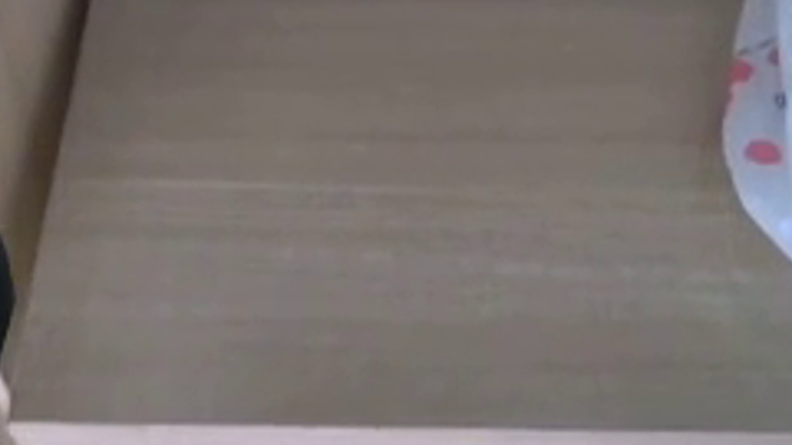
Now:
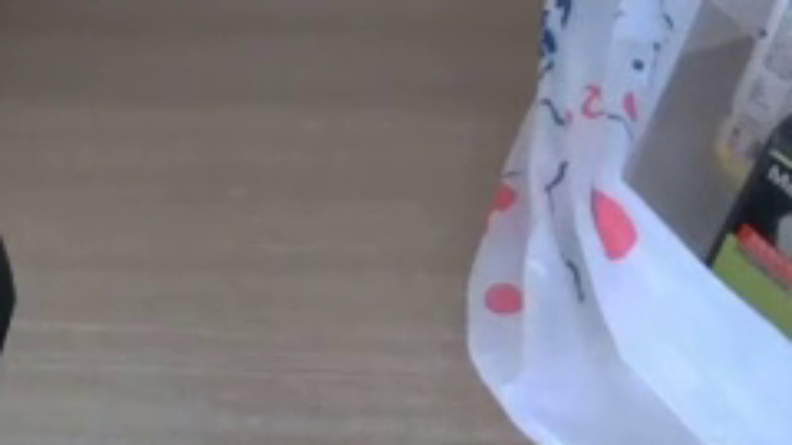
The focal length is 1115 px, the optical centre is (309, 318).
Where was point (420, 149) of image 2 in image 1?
[641, 39]
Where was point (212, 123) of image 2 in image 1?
[445, 16]
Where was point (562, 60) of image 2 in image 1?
out of view
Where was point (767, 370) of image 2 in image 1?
out of view
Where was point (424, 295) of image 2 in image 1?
[666, 162]
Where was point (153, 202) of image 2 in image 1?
[404, 84]
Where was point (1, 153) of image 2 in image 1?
[254, 42]
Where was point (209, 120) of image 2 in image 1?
[442, 13]
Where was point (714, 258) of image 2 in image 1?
out of view
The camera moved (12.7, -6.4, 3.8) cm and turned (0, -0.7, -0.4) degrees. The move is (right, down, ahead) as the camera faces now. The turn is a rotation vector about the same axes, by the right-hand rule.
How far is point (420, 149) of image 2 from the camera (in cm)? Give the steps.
Same point in image 1: (641, 39)
Lens distortion: small
Corrected for the turn = (641, 39) rotated by (0, 0.7, 0.4) degrees = (658, 40)
Parallax in x = 658 - 420 = 238 px
Pixels from centre = 658 - 309 = 349 px
Depth = (focal length · move right - pixels from centre · move ahead) / parallax = (1115 · 12.7 - 349 · 3.8) / 238 = (14160.5 - 1326.2) / 238 = 12834.3 / 238 = 53.9 cm
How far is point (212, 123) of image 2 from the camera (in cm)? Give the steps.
Same point in image 1: (445, 16)
Lens distortion: small
Corrected for the turn = (445, 16) rotated by (0, 0.7, 0.4) degrees = (461, 17)
Parallax in x = 461 - 212 = 249 px
Pixels from centre = 461 - 309 = 152 px
Depth = (focal length · move right - pixels from centre · move ahead) / parallax = (1115 · 12.7 - 152 · 3.8) / 249 = (14160.5 - 577.6) / 249 = 13582.9 / 249 = 54.5 cm
